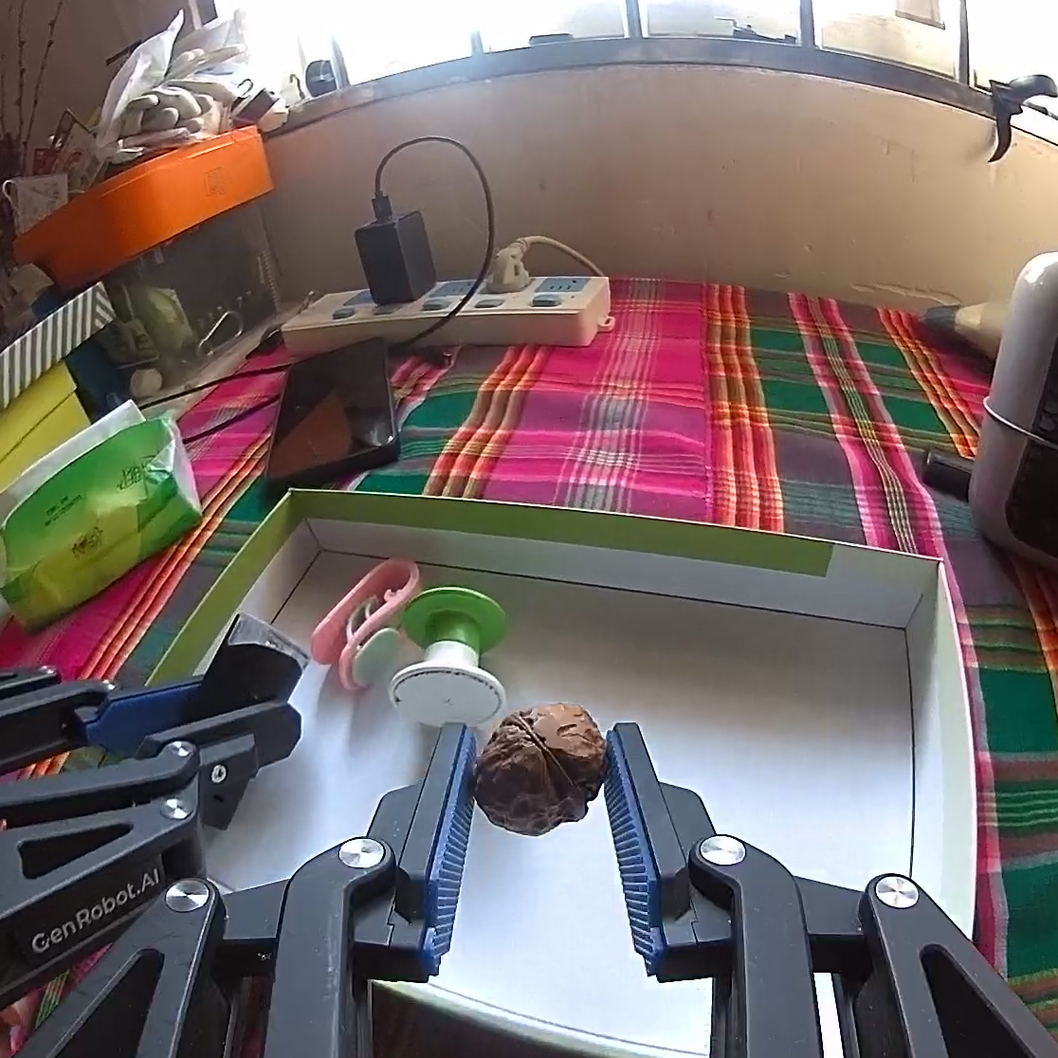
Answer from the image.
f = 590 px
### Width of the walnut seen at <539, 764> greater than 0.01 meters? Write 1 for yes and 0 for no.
1

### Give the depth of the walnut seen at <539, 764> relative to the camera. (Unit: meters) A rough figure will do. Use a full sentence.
The range from the camera to the walnut seen at <539, 764> is 0.10 meters.

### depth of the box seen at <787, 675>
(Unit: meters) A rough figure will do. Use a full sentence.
The distance from the camera to the box seen at <787, 675> is 0.17 meters.

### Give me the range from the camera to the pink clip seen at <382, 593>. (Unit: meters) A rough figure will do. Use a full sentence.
The pink clip seen at <382, 593> has a depth from the camera of 0.21 meters.

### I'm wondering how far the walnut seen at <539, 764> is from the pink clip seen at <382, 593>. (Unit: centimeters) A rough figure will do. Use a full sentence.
Measured point to point, the pink clip seen at <382, 593> and the walnut seen at <539, 764> are 12 centimeters apart.

